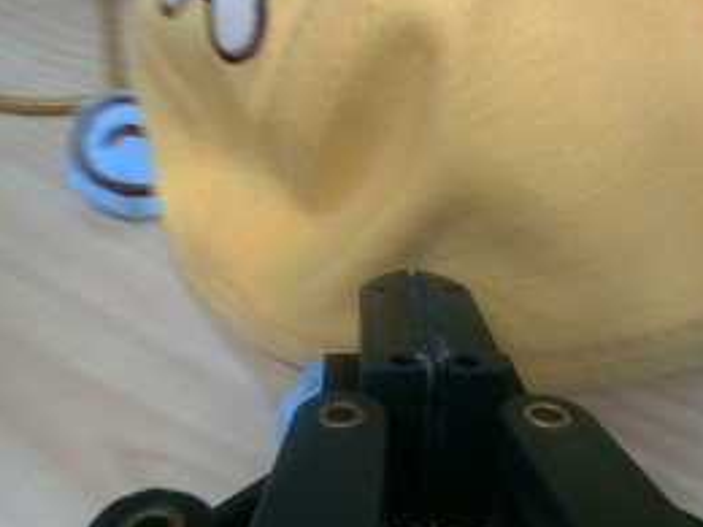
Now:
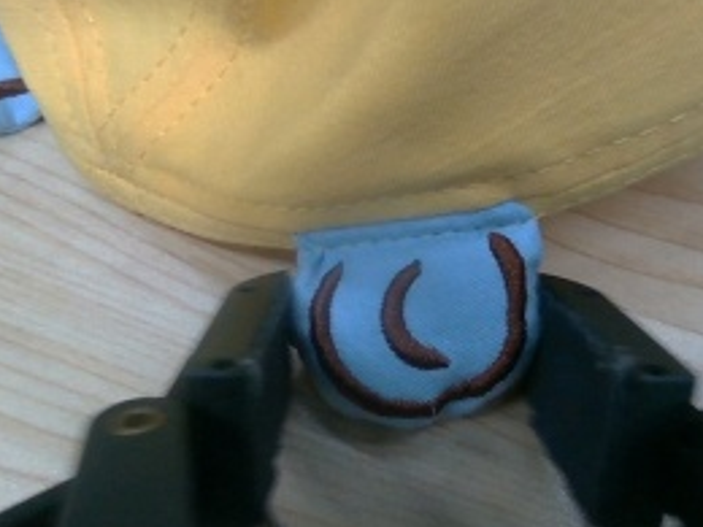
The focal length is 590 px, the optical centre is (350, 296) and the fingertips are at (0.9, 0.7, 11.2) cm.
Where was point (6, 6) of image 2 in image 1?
[157, 142]
